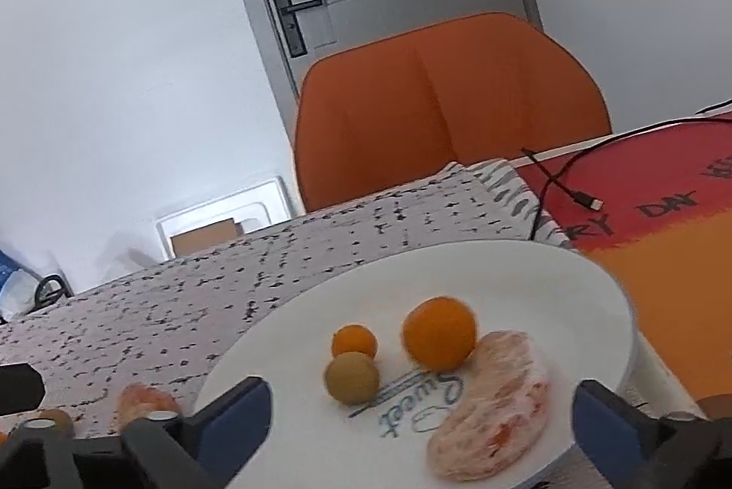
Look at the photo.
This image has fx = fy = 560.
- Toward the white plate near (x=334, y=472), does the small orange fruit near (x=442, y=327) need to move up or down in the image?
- Down
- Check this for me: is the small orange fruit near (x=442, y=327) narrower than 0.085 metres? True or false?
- True
